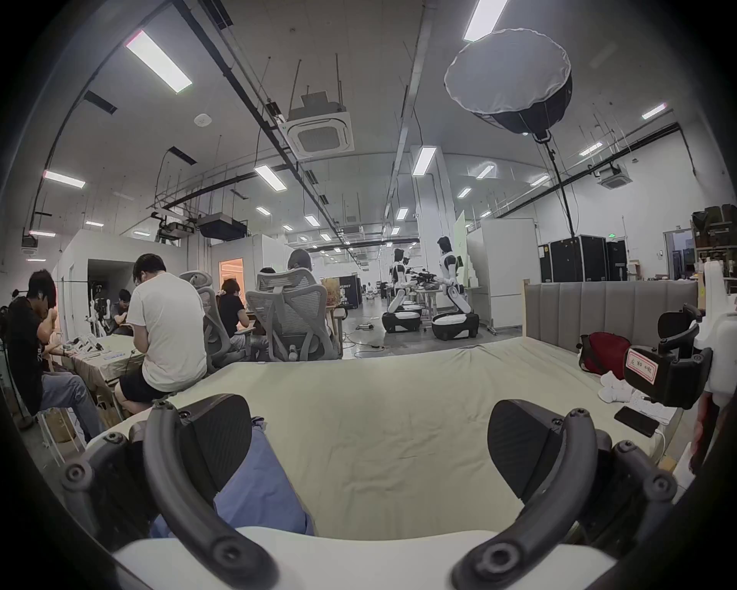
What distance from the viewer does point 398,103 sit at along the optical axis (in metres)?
3.650

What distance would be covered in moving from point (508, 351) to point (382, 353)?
1.943 m

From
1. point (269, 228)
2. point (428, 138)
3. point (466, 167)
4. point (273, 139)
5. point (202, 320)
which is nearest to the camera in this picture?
point (202, 320)

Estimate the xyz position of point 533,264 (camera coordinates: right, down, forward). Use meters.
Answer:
(2.608, -0.489, 2.817)

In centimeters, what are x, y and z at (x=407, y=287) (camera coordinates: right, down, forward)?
(68.1, -15.2, 385.8)

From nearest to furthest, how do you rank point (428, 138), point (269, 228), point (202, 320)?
point (202, 320) < point (428, 138) < point (269, 228)

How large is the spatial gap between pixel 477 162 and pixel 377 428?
321.16 inches

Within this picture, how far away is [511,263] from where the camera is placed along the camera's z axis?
2.892m

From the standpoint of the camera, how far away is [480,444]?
0.422 m

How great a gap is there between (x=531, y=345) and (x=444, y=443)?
93.4 centimetres

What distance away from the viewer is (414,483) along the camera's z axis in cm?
34.3

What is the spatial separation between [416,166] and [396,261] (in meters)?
2.178

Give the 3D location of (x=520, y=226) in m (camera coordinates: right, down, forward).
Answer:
(2.394, -1.095, 2.815)

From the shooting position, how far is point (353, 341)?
3.607m

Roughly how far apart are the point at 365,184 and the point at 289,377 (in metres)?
7.666

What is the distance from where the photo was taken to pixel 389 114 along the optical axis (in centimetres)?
404.2

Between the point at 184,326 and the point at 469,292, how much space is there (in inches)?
158.43

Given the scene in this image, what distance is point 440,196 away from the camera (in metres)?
5.760

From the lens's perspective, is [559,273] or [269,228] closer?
[559,273]

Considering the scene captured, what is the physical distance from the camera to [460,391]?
714 mm

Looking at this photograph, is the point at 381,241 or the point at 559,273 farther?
the point at 381,241

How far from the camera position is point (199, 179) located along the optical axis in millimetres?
4704

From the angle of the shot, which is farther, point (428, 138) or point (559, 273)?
point (428, 138)
